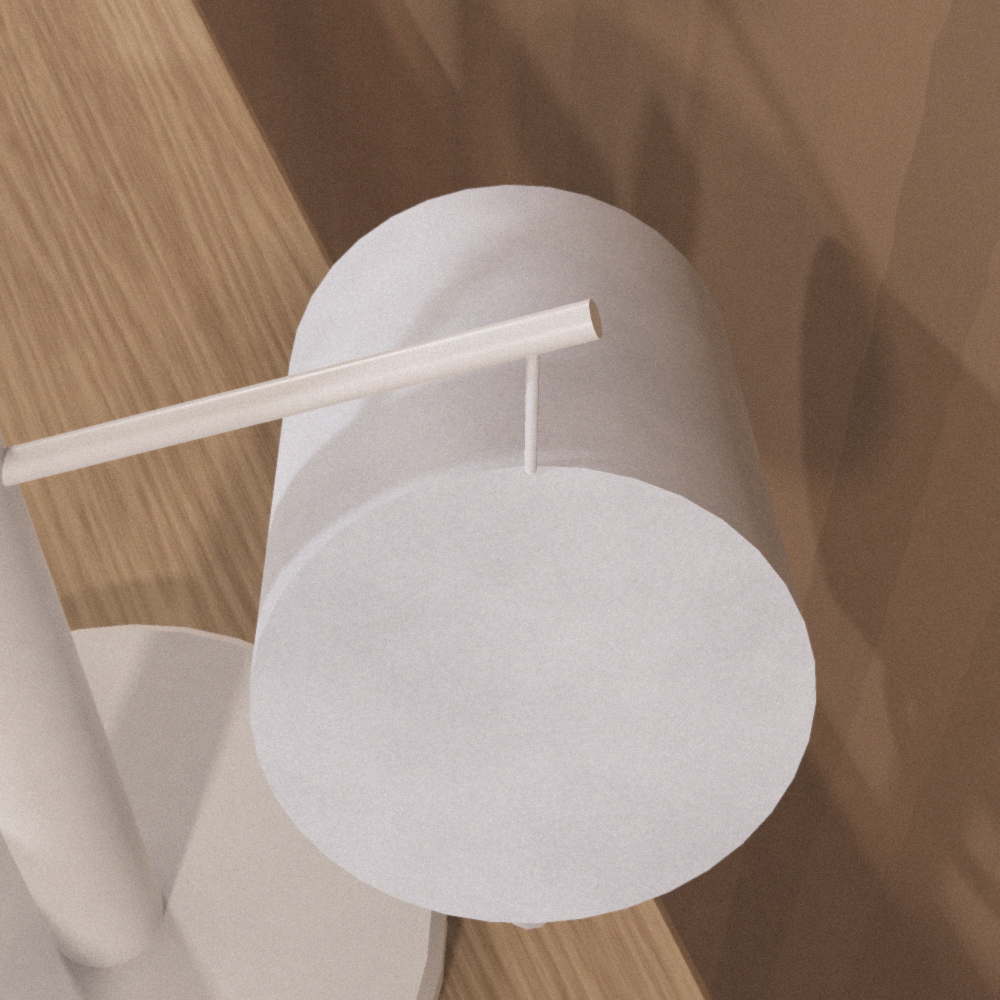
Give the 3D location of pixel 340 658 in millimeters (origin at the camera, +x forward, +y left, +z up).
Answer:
(314, 24, -24)

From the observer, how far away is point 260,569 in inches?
19.42

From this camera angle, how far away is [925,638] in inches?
17.54

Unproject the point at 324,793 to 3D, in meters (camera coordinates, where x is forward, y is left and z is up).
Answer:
(0.327, 0.028, -0.046)

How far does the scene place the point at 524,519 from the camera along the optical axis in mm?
302

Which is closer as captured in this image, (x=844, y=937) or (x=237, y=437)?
(x=237, y=437)

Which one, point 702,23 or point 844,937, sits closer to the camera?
point 702,23

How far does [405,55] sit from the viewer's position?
68.1cm

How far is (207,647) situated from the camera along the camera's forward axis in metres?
0.466

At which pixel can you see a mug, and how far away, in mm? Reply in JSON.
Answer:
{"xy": [512, 606], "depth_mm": 310}

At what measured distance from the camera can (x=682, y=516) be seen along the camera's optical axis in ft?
0.992

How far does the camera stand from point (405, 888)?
1.107 feet

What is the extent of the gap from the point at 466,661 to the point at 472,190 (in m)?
0.108

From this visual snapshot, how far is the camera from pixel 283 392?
11.00 inches

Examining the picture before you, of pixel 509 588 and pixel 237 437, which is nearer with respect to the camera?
pixel 509 588

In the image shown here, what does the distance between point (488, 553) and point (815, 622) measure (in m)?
0.216

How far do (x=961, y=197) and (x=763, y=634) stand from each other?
0.097 metres
